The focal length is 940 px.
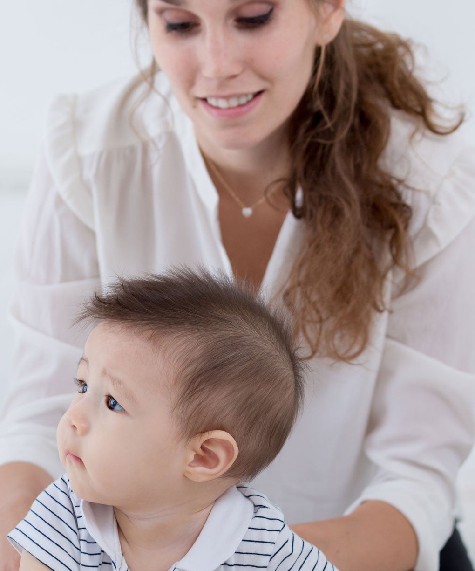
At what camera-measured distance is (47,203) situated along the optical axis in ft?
4.15

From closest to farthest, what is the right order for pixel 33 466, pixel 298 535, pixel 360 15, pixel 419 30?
1. pixel 298 535
2. pixel 33 466
3. pixel 360 15
4. pixel 419 30

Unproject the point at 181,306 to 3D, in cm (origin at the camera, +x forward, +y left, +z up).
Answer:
(77, 5, -2)

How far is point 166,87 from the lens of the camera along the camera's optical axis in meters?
1.36

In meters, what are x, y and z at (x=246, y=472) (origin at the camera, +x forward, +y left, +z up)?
(0.80, -0.01, -0.16)

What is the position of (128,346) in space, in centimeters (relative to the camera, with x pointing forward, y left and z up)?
(75, 9, -5)

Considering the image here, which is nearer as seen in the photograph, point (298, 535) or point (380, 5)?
point (298, 535)

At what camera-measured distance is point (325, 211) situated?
3.92 ft

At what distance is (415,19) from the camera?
7.29 feet

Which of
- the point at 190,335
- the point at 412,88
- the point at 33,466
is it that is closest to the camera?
the point at 190,335

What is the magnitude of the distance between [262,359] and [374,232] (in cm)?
48

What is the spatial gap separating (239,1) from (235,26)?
0.03m

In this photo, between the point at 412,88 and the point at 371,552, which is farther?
the point at 412,88

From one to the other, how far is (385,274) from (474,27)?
1.19 m

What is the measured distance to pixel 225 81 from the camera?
1096 millimetres

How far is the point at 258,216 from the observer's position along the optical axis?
51.4 inches

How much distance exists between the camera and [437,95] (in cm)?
217

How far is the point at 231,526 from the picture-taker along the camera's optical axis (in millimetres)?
781

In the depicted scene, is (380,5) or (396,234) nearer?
(396,234)

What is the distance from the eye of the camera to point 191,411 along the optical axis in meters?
0.74

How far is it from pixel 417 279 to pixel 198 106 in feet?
1.19

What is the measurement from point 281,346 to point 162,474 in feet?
0.51

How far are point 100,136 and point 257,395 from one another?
61 centimetres
